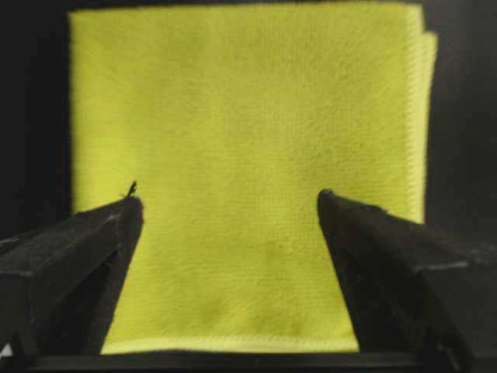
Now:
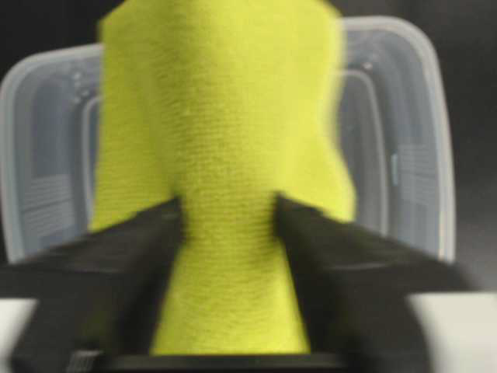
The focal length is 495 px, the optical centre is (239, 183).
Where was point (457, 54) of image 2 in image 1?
out of view
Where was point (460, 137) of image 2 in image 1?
out of view
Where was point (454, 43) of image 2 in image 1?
out of view
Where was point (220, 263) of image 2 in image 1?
out of view
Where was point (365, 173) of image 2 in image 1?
out of view
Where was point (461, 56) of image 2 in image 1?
out of view
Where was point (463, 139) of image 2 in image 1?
out of view
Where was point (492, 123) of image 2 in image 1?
out of view
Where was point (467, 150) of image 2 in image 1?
out of view
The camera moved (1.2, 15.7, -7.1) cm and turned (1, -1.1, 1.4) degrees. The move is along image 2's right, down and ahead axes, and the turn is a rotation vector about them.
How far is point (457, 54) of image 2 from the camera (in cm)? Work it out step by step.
Same point in image 1: out of view, so can't triangulate
Depth by eye ≈ 30.3 cm
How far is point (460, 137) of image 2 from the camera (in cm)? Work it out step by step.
Same point in image 1: out of view, so can't triangulate
Depth by eye ≈ 30.5 cm
